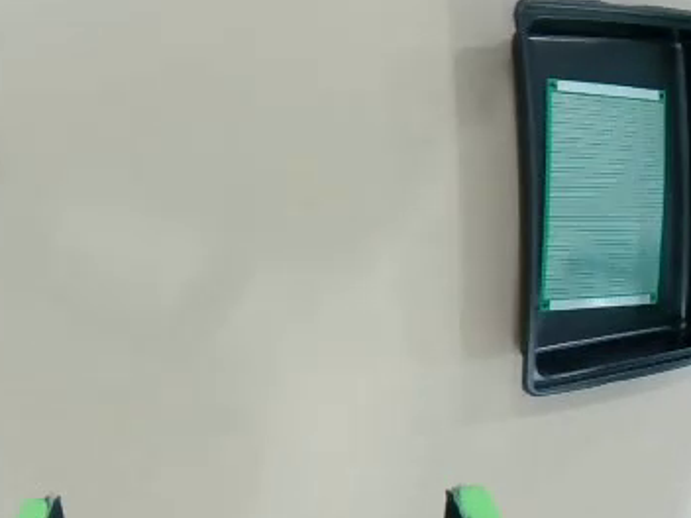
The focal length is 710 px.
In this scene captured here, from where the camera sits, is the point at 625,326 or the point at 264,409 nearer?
the point at 264,409

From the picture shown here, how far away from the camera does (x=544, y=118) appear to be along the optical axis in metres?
0.35

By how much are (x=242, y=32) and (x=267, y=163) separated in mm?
61

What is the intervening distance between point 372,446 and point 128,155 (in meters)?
0.19

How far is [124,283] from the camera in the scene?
1.013 feet

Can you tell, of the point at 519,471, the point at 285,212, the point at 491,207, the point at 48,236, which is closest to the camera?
the point at 48,236

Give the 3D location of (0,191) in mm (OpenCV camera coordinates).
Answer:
(-152, -31, 288)

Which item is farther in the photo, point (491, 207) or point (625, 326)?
point (625, 326)

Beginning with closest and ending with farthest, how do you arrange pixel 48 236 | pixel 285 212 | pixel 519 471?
pixel 48 236 < pixel 285 212 < pixel 519 471

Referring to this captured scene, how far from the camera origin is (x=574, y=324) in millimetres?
372

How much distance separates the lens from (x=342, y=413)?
347mm

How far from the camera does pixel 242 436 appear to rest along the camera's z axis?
33.5 cm

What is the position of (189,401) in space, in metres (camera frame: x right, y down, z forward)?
(-0.073, 0.067, 0.325)

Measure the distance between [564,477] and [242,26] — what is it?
0.30 m

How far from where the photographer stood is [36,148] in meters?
0.29

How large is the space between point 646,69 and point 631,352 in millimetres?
154

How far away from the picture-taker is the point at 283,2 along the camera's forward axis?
0.31 meters

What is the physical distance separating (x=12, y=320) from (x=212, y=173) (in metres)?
0.12

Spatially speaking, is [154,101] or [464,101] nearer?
[154,101]

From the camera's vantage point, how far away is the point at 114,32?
0.954ft

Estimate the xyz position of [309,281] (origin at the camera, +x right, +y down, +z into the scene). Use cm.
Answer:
(-1.7, 1.1, 33.1)

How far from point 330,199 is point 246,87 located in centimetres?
6.4

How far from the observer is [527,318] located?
33.4 centimetres
